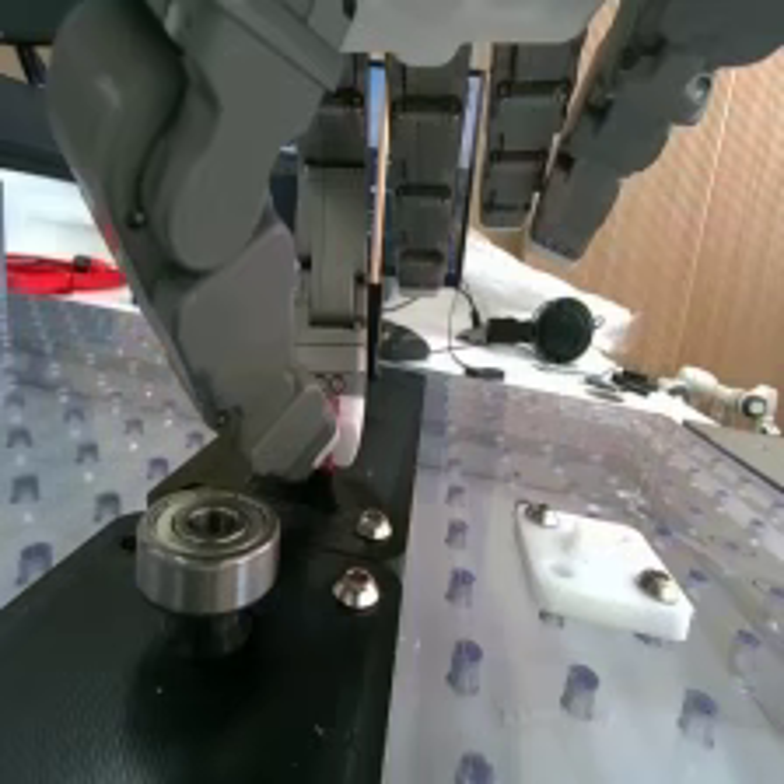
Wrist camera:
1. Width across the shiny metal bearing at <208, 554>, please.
approx. 0.022 m
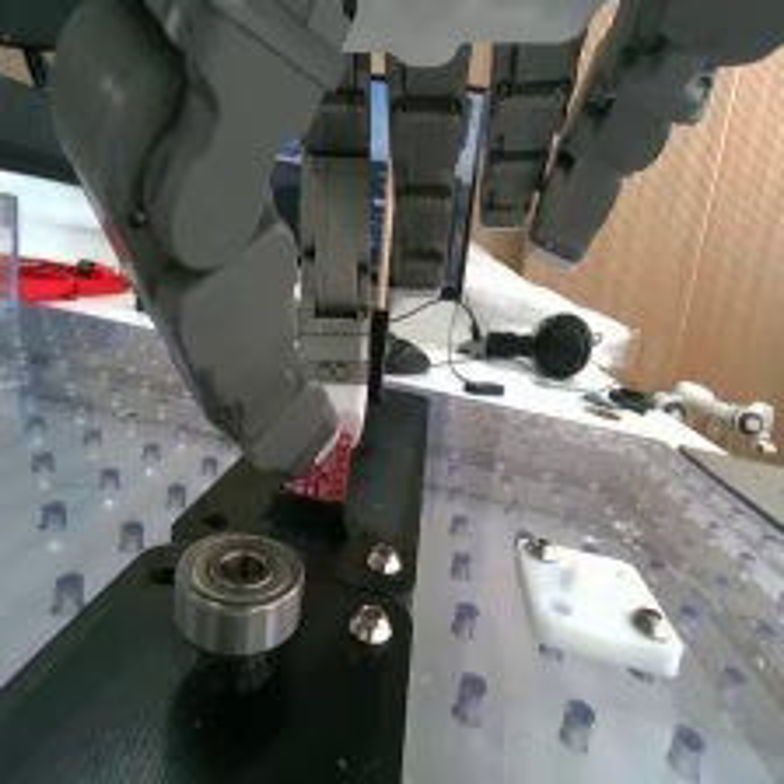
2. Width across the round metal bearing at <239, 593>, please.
approx. 0.022 m
